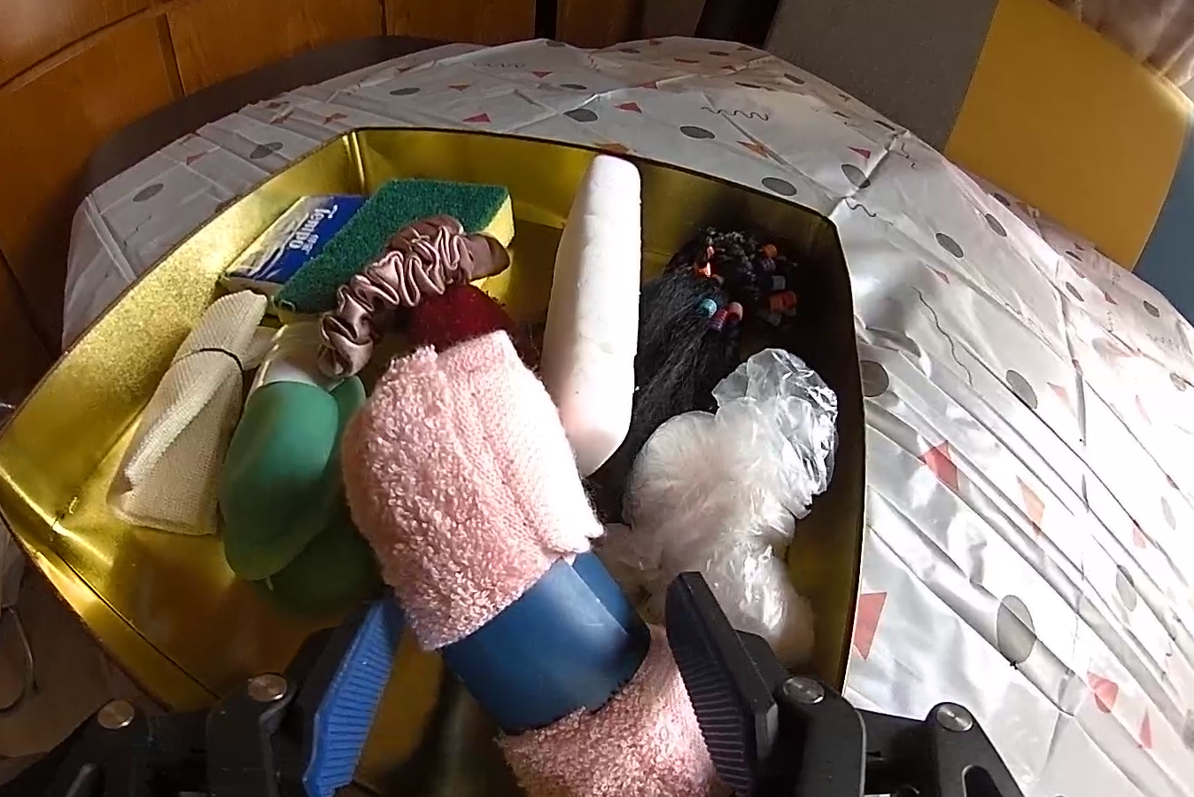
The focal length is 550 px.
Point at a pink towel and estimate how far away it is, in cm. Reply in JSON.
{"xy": [465, 496], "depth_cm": 10.1}
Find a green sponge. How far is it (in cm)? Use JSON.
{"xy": [406, 200], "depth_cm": 23.9}
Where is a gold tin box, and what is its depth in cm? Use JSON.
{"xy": [436, 793], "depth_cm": 12.5}
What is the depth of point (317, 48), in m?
0.712
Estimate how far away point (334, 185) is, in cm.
28.2
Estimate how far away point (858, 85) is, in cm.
64.8
